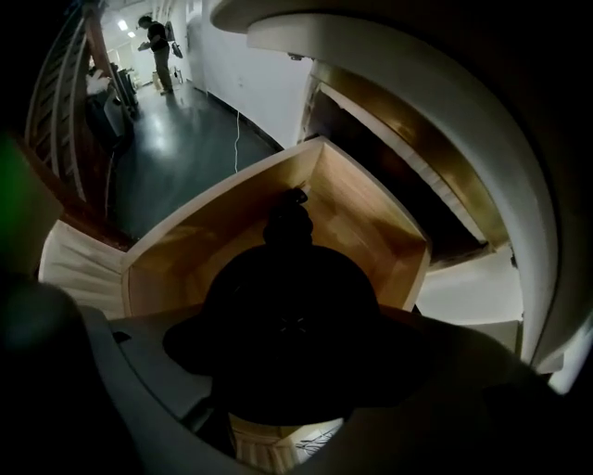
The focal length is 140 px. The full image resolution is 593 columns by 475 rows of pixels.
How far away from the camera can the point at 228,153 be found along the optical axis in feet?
3.32

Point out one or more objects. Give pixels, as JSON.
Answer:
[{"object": "black hair dryer", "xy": [288, 315]}, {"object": "person", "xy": [158, 42]}, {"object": "open wooden drawer", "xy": [367, 217]}]

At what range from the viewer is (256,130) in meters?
1.10

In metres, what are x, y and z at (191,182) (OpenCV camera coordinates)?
(-0.787, -0.399, 0.889)

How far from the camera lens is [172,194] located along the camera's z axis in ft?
2.74

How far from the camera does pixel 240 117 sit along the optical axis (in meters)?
1.16

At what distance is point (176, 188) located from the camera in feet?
2.80

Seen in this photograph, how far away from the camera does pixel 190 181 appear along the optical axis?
89.0 cm

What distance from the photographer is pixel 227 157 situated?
3.276ft

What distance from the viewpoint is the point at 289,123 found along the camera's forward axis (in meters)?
0.77
